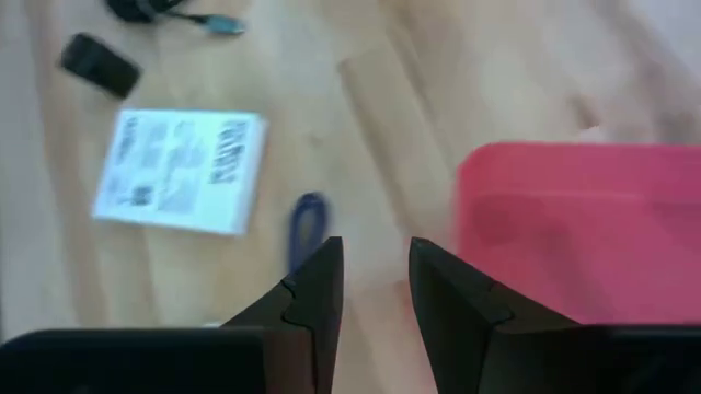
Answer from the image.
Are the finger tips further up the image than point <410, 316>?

Yes.

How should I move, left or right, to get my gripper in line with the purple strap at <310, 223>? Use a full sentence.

Compared with the jaws, the purple strap at <310, 223> is off to the left.

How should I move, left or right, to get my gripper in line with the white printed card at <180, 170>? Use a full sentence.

Compared with the jaws, the white printed card at <180, 170> is off to the left.

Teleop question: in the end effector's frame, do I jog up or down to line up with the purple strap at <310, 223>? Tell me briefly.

Go down.

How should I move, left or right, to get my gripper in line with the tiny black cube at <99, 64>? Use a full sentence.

Compared with the jaws, the tiny black cube at <99, 64> is off to the left.

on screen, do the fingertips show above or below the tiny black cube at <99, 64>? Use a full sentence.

In the picture, the fingertips are below the tiny black cube at <99, 64>.

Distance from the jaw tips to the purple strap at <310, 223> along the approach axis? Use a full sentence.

Ignoring sideways offset, the purple strap at <310, 223> is ahead of the fingertips along the gripper's pointing direction by 11.7 centimetres.

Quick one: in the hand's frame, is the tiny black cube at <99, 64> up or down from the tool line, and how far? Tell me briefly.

It's 5.4 centimetres up in the gripper's frame.

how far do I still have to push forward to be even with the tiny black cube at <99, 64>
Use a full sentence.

Only counting the approach direction, the tiny black cube at <99, 64> is forward of the fingertip plane by 18.2 centimetres.

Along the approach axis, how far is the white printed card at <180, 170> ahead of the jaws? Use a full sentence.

The gripper's remaining advance to be level with the white printed card at <180, 170> is 13.8 centimetres.

